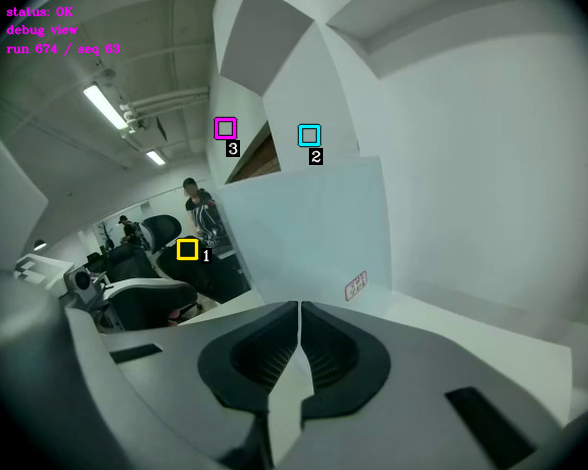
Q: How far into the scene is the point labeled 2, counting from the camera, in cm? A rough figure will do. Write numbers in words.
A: thirty-nine centimetres
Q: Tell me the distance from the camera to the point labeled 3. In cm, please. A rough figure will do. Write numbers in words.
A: one hundred thirty-nine centimetres
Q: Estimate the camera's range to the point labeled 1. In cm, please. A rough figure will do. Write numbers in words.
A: eighty-six centimetres
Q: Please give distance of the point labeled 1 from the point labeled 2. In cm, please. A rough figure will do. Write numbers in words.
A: ninety-two centimetres
